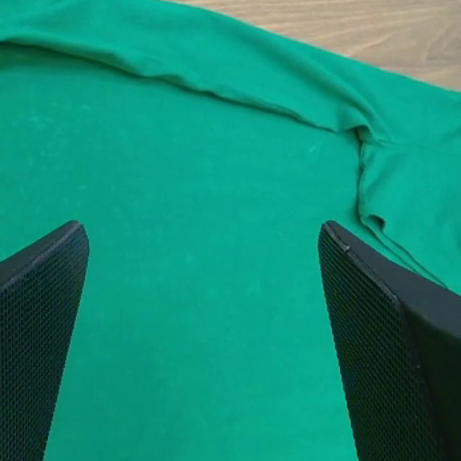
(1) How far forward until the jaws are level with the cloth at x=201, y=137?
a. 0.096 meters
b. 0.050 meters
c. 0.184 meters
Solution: c.
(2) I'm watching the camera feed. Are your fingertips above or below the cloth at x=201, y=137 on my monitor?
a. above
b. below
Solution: b.
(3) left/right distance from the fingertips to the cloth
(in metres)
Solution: Left: 0.009 meters.
